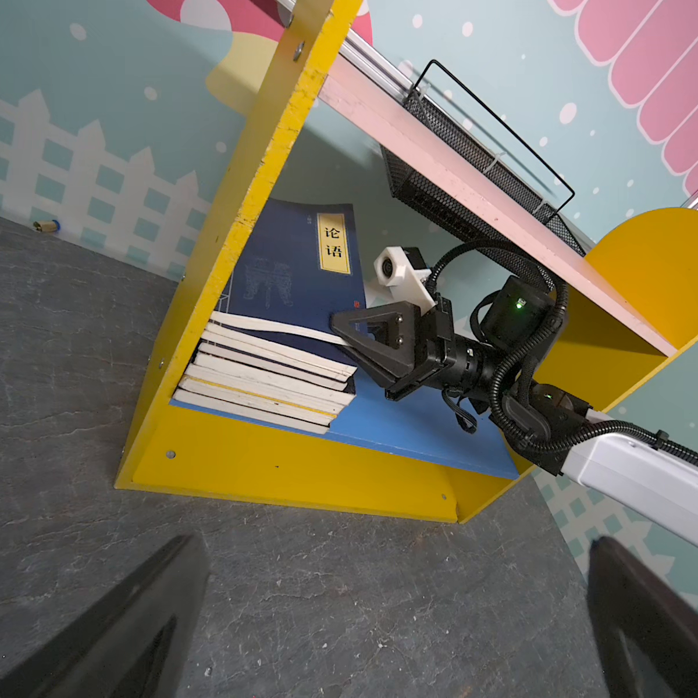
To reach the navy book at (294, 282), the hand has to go left.
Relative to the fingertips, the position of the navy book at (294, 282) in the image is higher.
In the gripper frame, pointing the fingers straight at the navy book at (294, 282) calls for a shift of 8.4 cm to the left and 2.8 cm down.
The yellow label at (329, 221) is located 38.6 cm from the end effector's fingertips.
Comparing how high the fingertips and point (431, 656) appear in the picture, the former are higher.
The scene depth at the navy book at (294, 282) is 35.0 cm.
